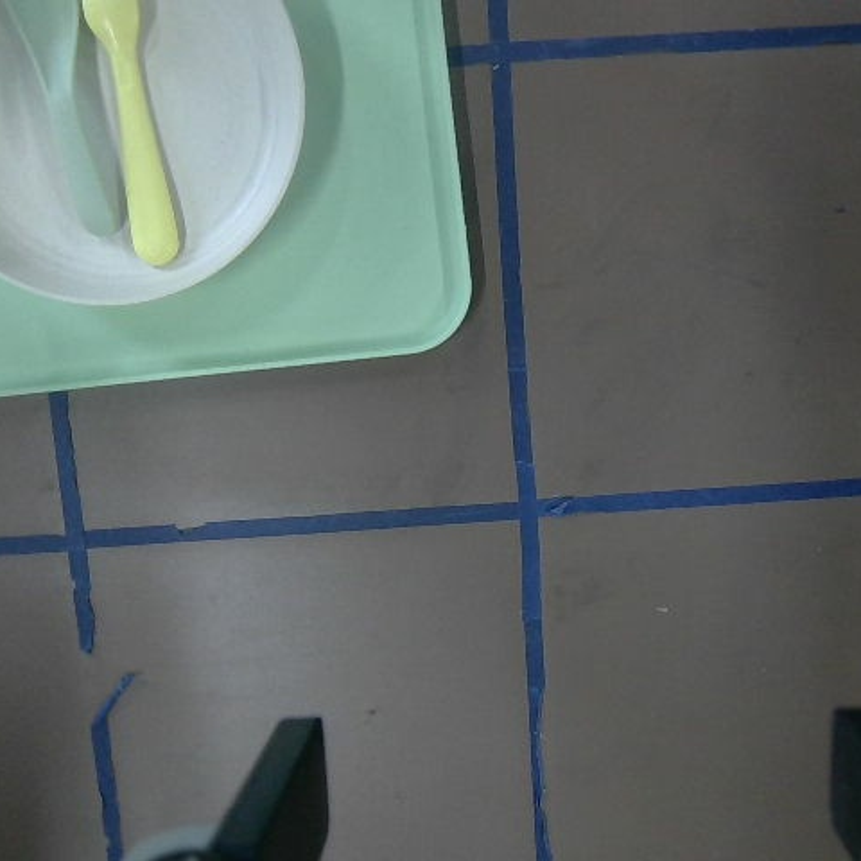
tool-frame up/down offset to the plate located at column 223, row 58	Up 21.5 centimeters
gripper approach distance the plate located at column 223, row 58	27.0 centimeters
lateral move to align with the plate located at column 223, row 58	Left 15.6 centimeters
